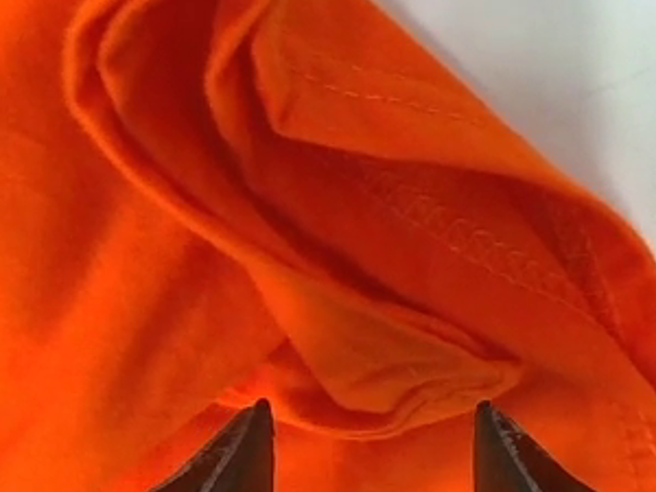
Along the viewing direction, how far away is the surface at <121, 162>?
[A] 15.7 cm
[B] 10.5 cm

[A]

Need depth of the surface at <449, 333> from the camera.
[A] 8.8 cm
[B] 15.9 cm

[B]

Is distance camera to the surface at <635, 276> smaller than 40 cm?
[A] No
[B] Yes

[B]

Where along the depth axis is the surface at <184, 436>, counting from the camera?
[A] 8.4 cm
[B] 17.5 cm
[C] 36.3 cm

[B]

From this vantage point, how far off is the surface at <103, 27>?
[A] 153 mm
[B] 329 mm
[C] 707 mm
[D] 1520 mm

[A]

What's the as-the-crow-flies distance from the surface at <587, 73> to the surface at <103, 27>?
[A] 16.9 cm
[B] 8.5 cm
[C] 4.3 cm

[B]

